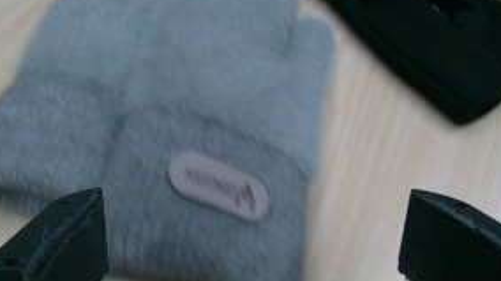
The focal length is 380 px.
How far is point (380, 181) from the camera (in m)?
0.183
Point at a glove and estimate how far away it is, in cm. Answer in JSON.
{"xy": [461, 39], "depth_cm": 20.9}
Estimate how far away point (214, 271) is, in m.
0.135
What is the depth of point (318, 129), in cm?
19.6
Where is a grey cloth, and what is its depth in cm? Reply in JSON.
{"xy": [136, 92], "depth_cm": 17.2}
